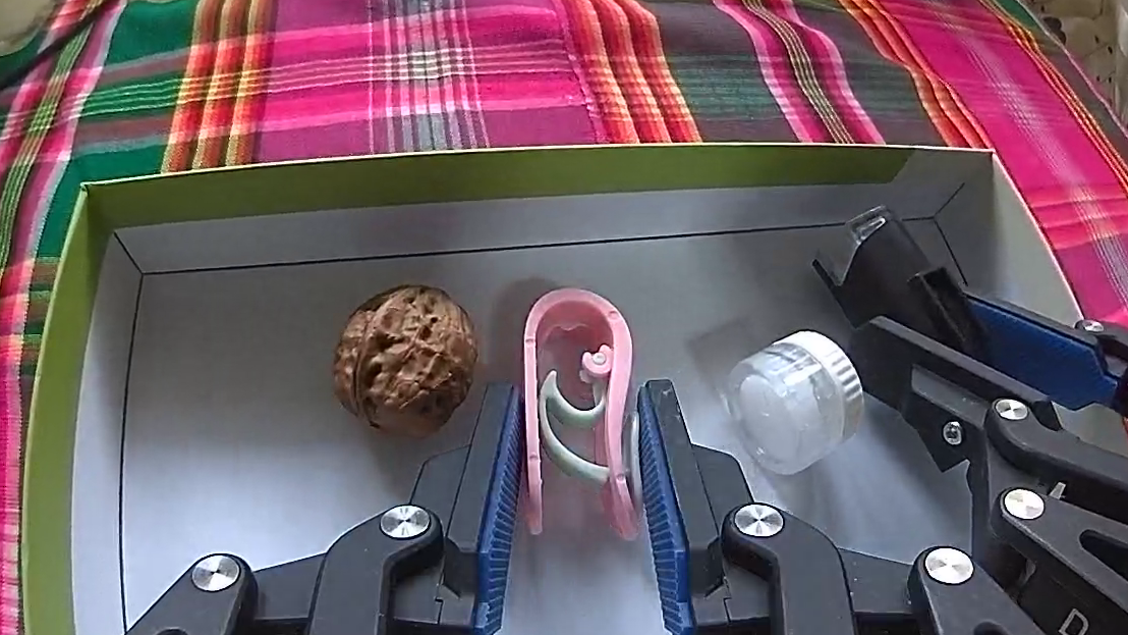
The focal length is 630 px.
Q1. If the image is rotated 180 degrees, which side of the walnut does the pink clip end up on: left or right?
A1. Left.

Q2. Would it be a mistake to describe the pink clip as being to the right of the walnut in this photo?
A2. No.

